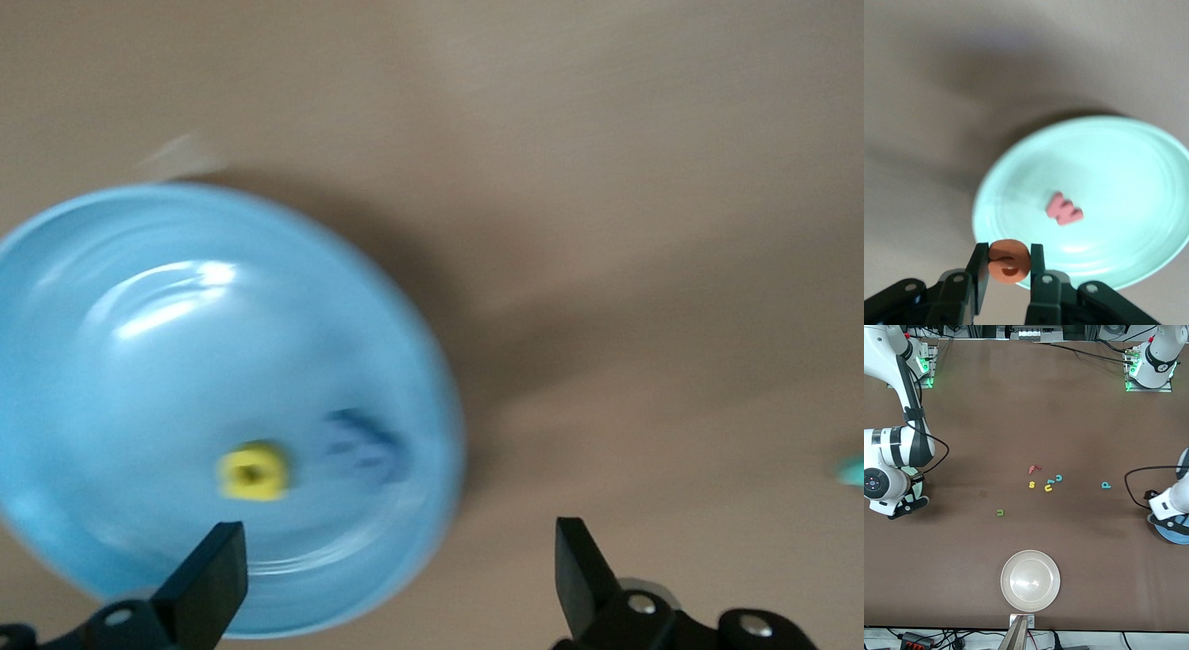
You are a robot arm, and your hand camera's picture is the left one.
1. Quick one: fingertip distance to the blue plate @ (134, 339)? A rough figure will do.
The fingertips are 5 inches from the blue plate @ (134, 339).
